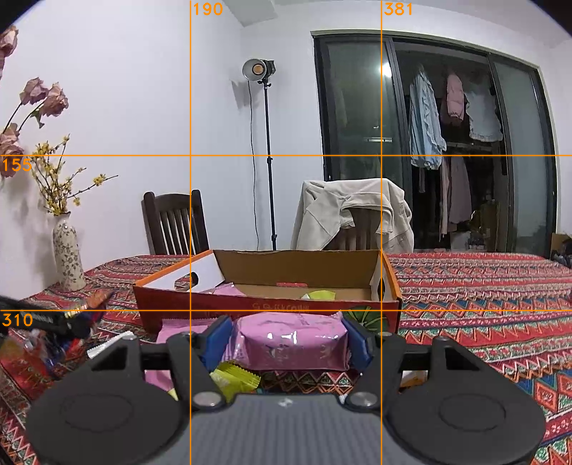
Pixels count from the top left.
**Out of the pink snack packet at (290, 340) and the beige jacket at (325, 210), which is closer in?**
The pink snack packet

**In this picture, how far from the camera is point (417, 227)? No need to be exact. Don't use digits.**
One hundred eighteen inches

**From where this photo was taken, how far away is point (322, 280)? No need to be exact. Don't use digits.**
Nineteen inches

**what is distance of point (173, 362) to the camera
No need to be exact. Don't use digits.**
Three inches

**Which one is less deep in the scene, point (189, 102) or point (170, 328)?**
Point (170, 328)

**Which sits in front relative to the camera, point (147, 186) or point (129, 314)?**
Point (129, 314)

